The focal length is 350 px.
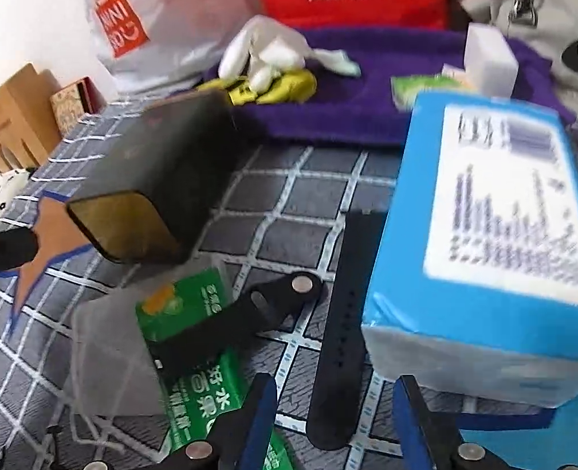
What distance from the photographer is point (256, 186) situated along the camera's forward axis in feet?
0.819

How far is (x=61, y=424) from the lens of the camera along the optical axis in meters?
0.159

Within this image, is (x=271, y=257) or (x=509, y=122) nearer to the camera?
(x=509, y=122)

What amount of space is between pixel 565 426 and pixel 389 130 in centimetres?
20.3

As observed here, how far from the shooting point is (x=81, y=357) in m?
0.186

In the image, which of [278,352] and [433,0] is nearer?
[278,352]

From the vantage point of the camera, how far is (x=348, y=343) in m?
0.156

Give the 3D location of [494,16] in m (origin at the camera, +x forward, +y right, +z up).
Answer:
(0.302, 0.220, 0.269)

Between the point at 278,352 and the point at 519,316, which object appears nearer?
the point at 519,316

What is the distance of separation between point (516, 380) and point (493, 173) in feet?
0.277

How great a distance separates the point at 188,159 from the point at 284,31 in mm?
178

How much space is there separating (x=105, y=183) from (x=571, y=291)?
23.4cm

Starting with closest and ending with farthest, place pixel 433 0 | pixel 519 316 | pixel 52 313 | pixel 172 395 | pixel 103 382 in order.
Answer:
1. pixel 519 316
2. pixel 172 395
3. pixel 103 382
4. pixel 52 313
5. pixel 433 0

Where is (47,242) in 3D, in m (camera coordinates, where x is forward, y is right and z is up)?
(0.286, -0.236, 0.004)

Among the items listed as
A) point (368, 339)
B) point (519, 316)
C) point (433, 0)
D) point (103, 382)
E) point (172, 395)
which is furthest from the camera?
point (433, 0)

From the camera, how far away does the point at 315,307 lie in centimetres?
17.4

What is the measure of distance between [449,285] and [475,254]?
1.6 cm

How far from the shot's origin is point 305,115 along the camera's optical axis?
0.246 meters

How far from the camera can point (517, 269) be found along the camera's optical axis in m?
0.099

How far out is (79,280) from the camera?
0.235 metres

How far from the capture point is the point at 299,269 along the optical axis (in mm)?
193

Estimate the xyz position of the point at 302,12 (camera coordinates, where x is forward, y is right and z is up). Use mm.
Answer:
(392, 7, 290)

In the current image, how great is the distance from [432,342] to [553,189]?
8.9cm
